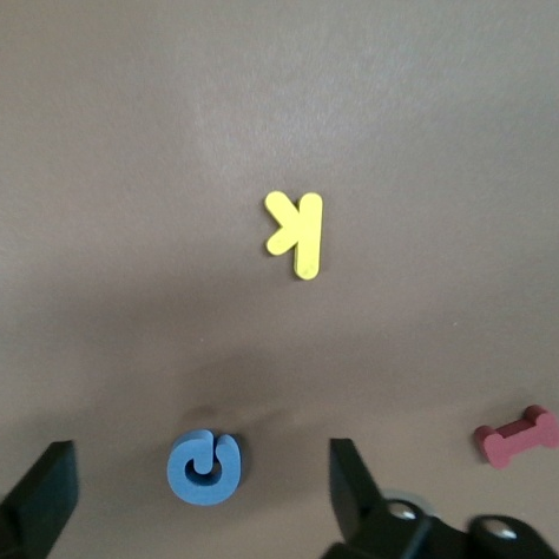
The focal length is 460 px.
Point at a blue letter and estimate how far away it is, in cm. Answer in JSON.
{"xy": [203, 473], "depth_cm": 20.1}
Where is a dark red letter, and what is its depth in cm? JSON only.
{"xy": [519, 435], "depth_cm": 19.3}
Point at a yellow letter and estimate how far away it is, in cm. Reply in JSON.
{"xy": [297, 231], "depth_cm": 17.7}
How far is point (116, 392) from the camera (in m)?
0.195
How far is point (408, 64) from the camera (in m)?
0.175
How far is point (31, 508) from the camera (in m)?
0.116
